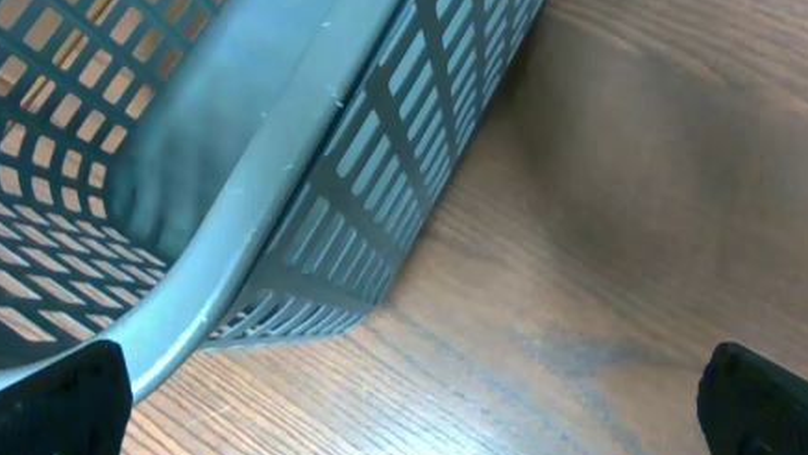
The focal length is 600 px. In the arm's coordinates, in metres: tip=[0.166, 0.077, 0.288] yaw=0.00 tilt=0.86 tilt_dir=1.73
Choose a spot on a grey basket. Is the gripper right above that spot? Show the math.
Grey basket: pixel (169, 30)
Where the gripper would land: (495, 403)
Gap right in the image: about -0.225 m
Gap up in the image: about 0.253 m
Image right, in the arm's axes = (cos(yaw), sin(yaw)) = (cos(0.00), sin(0.00)) = (1.000, 0.000)
Image up, in the arm's axes = (-sin(yaw), cos(yaw)) = (0.000, 1.000)
Move = gap right * image right + gap up * image up = -0.225 * (1.000, 0.000) + 0.253 * (0.000, 1.000) = (-0.225, 0.253) m
New position = tip + move = (0.166, 0.077) + (-0.225, 0.253) = (-0.059, 0.330) m
Distance to move = sqrt((-0.225)^2 + 0.253^2) = 0.339 m
Lined up (within 0.02 m)? 0.339 >= 0.02, so no
